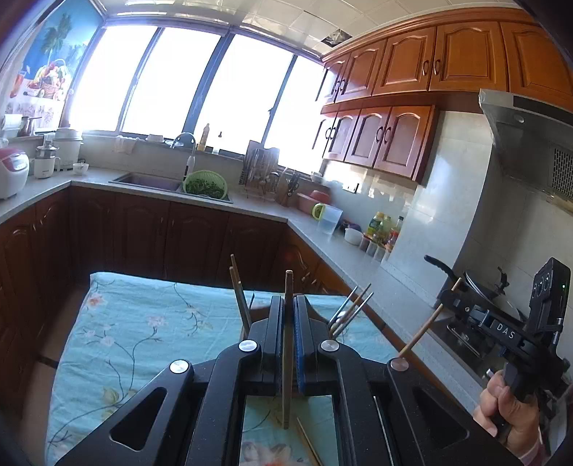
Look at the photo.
Given the spot at pixel 178,153 and the spot at pixel 175,387, the farther one from the lens is the spot at pixel 178,153.
The spot at pixel 348,92 has a depth from the camera of 4.8 feet.
Relative to the camera, the spot at pixel 230,79 sits at a depth of 5.0 feet.
Looking through the camera, the spot at pixel 236,241 is about 4.5 feet away.
The range from the camera to the spot at pixel 214,243 is 4.3 feet.
